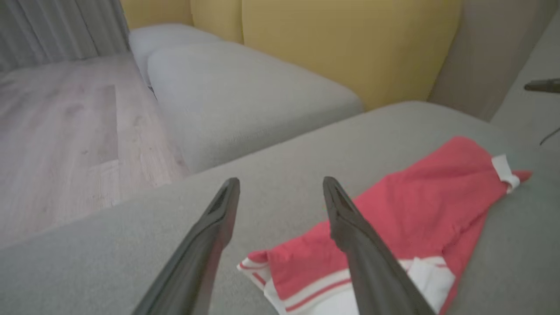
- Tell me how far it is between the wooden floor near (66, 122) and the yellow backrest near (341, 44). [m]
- 1.558 m
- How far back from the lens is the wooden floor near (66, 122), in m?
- 1.206 m
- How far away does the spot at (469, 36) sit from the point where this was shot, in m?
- 0.684 m
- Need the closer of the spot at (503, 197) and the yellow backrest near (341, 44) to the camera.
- the spot at (503, 197)
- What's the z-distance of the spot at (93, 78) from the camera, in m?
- 1.810 m
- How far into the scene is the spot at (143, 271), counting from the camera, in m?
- 0.217 m
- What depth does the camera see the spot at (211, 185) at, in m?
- 0.321 m
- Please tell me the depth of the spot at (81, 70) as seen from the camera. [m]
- 1.999 m
